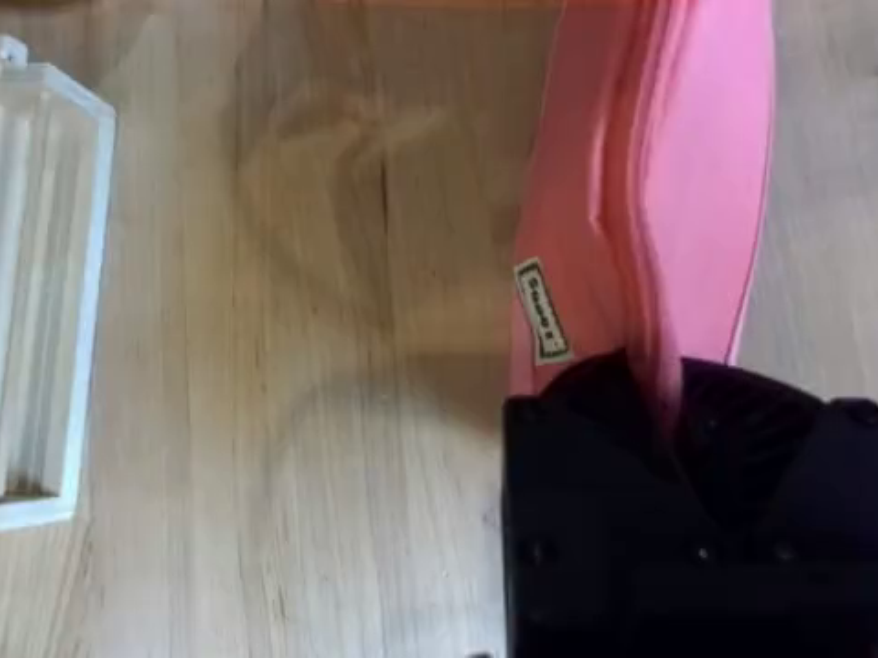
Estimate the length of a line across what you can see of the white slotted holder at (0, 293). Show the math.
Actual size ~ 18.6 cm
Opposite edges: (12, 39), (12, 529)
Apparent size = 529 - 39 = 490 px
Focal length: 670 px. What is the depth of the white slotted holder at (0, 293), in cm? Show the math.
Distance from the camera = focal length * actual size / apparent size = 670 * 18.6 / 490 = 25.4 cm
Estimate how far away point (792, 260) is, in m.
0.269
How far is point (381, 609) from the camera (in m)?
0.264
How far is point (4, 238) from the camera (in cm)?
27.6
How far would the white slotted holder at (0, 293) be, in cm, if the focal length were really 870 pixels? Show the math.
Distance from the camera = focal length * actual size / apparent size = 870 * 18.6 / 490 = 33.0 cm
